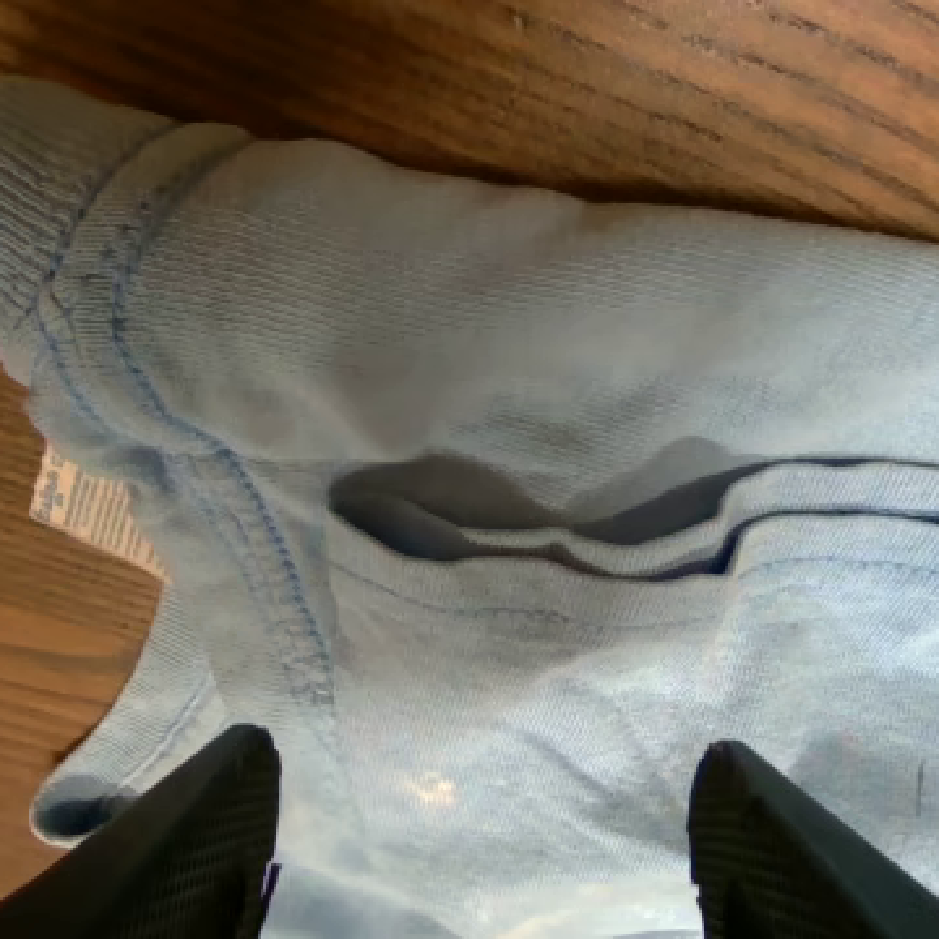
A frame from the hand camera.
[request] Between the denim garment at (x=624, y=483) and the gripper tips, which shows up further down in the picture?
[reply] the gripper tips
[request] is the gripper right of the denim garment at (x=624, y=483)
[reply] no
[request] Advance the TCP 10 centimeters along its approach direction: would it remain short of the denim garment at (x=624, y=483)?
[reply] no
